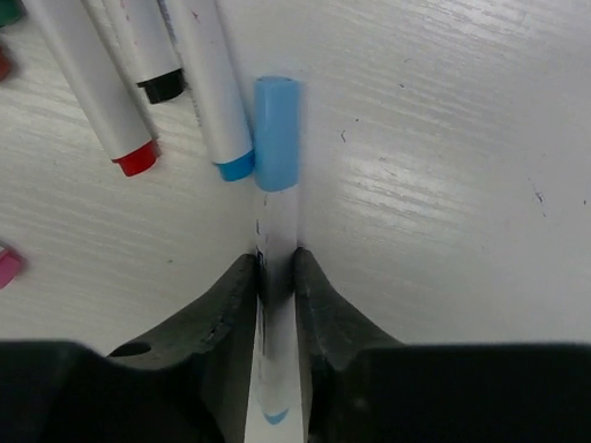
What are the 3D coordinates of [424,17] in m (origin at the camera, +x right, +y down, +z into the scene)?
(0.035, -0.055, 0.121)

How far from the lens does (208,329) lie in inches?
3.35

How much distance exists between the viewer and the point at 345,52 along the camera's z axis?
4.87 inches

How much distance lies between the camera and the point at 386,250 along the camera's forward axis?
151 mm

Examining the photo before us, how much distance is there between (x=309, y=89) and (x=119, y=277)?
0.285ft

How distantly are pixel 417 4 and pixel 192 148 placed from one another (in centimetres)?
7.4

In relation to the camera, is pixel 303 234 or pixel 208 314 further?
pixel 303 234

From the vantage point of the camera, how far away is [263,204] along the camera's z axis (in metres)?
0.136

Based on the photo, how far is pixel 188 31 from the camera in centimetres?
11.8

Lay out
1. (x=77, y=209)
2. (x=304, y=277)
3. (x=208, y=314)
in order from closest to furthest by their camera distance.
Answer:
(x=208, y=314) < (x=304, y=277) < (x=77, y=209)

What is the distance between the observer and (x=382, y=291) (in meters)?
0.157

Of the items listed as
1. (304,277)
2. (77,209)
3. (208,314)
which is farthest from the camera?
(77,209)

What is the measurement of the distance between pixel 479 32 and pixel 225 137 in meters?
0.076

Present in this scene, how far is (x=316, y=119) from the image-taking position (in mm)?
131

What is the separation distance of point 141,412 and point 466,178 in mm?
122

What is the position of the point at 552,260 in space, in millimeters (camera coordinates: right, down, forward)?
(87, 13, 154)

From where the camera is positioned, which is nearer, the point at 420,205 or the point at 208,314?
the point at 208,314

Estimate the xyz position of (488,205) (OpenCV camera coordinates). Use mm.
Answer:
(61, -5, 145)

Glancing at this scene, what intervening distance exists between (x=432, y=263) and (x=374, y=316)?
0.028 m

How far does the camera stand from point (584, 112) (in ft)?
0.436

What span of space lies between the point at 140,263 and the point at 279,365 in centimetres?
5.9

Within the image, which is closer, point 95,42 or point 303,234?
point 95,42

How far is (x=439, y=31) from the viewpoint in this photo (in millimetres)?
122
